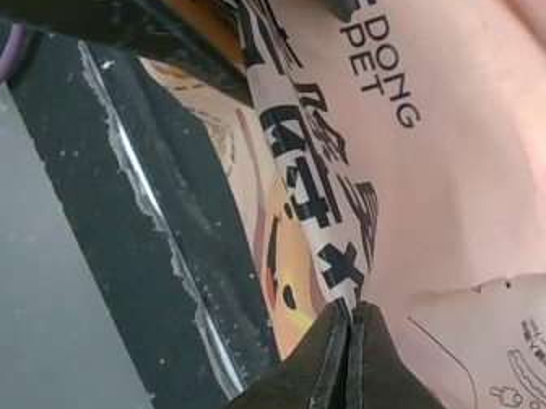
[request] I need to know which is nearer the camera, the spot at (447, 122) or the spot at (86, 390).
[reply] The spot at (447, 122) is the nearer one.
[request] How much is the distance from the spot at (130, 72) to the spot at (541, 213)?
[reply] 24.2cm or so.
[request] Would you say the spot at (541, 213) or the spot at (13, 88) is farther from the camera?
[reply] That's the spot at (13, 88).
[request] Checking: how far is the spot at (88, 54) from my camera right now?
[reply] Its depth is about 35.8cm.
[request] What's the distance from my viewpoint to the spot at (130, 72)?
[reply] I'd estimate 34.8cm.
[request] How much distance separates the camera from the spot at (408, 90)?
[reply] That's 17.1cm.
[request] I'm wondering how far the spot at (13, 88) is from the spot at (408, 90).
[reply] About 27.8cm apart.
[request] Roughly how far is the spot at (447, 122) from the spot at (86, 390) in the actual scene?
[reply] Around 27.2cm.
